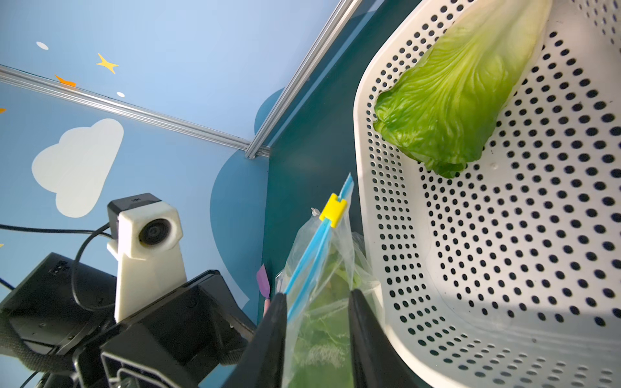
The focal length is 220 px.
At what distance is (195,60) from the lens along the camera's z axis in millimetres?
603

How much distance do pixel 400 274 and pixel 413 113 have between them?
0.169 m

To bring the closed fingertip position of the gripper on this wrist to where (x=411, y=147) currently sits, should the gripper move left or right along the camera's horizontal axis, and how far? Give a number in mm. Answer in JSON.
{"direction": "right", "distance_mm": 94}

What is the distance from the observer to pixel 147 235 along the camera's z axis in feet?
0.502

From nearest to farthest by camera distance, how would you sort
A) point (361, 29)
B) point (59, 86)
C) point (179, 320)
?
point (179, 320) → point (361, 29) → point (59, 86)

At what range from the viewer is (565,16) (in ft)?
0.667

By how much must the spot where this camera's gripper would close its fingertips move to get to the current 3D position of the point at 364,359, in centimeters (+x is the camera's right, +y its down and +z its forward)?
(1.2, 0.1, -2.6)

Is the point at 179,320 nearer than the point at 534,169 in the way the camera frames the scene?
Yes

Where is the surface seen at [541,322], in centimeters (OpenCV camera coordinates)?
(19.7, 11.1, 18.5)

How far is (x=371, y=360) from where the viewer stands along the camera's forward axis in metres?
0.062

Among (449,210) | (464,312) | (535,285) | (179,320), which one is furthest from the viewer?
(449,210)

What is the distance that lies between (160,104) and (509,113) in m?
0.910

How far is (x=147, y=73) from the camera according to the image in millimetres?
641

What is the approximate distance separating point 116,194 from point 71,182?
4.25 inches

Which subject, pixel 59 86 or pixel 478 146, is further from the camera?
pixel 59 86

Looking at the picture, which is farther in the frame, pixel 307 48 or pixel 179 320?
pixel 307 48

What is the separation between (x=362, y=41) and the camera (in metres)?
0.492

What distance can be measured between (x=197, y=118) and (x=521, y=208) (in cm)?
89.8

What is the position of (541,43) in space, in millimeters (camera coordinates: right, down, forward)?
(231, -129, 215)

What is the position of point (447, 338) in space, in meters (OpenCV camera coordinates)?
(0.133, 0.141, 0.211)

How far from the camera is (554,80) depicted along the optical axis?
8.06 inches

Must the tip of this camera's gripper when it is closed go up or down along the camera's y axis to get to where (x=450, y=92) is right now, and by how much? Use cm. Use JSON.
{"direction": "up", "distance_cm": 12.8}

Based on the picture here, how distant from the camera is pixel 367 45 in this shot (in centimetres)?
47.2

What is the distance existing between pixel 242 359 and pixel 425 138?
0.211m

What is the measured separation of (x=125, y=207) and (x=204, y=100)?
2.226ft

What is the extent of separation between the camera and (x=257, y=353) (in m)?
0.064

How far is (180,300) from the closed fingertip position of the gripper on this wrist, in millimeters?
134
